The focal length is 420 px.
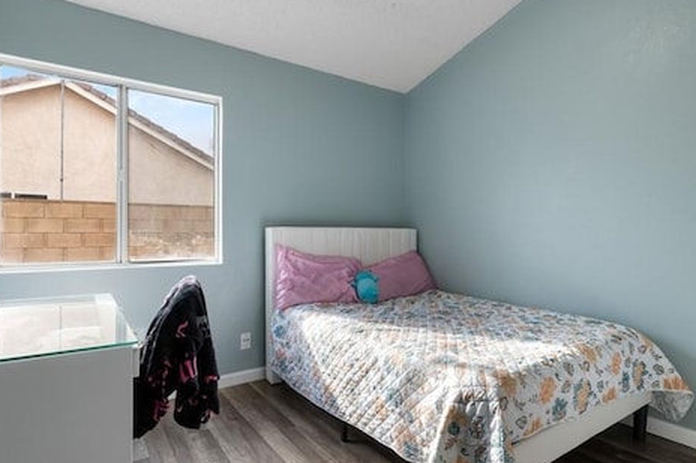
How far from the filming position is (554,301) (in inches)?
103

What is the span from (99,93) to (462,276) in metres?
2.79

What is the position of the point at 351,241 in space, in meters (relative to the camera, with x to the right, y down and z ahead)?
(0.05, 0.09, 3.37)

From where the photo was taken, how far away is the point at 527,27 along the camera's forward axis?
2.80m

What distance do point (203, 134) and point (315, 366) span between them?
183 centimetres

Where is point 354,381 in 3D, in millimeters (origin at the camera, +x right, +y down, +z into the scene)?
(42, 731, 2014)

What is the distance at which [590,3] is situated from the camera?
245 cm

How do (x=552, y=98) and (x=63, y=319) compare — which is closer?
(x=63, y=319)

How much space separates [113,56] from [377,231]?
213cm

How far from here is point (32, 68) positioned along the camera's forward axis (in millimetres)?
2552

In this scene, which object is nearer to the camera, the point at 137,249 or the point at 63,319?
the point at 63,319

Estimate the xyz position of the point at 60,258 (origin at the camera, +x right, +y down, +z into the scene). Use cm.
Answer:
(-166, 16, 261)

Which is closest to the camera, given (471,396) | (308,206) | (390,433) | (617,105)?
(471,396)

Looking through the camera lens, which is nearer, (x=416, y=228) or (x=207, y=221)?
(x=207, y=221)

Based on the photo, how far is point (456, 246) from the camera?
3.34 metres

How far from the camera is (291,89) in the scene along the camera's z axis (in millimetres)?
3273

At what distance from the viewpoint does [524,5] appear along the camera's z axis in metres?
2.82

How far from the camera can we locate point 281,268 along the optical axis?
2971 mm

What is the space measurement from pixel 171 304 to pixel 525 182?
2315mm

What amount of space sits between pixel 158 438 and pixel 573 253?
262 cm

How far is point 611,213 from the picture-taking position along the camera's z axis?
2.33 meters

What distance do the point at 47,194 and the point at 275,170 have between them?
1.36 m

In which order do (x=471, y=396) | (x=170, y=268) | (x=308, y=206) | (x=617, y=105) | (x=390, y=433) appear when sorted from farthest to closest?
(x=308, y=206), (x=170, y=268), (x=617, y=105), (x=390, y=433), (x=471, y=396)
